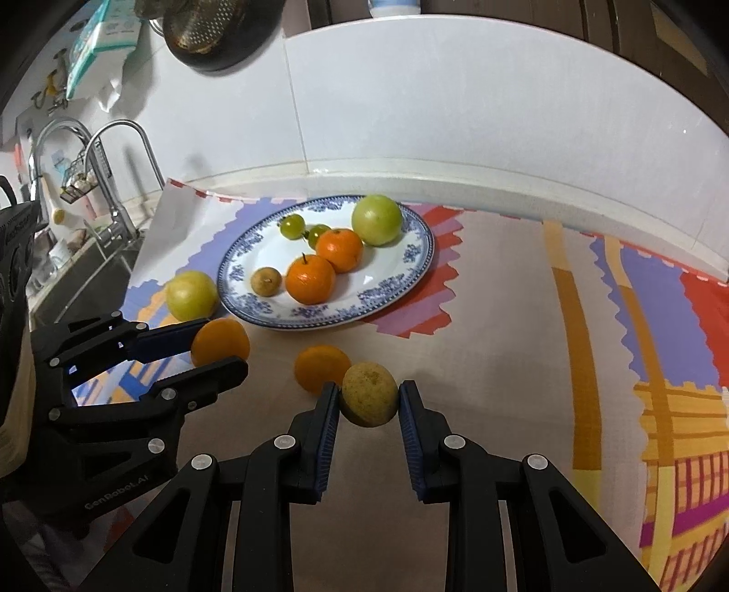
- How wide must the gripper open to fit around the green apple near (376, 216)?
- ~4.7 centimetres.
- Q: distance between the green apple near (376, 216) and the yellow-green fruit near (370, 399)?
- ~18.4 centimetres.
- How wide is the yellow-green fruit near (370, 399), so I know how far to open the claw?
- ~2.2 centimetres.
- Which has the lower depth value, the yellow-green fruit near (370, 399) or the green apple near (376, 216)?
- The yellow-green fruit.
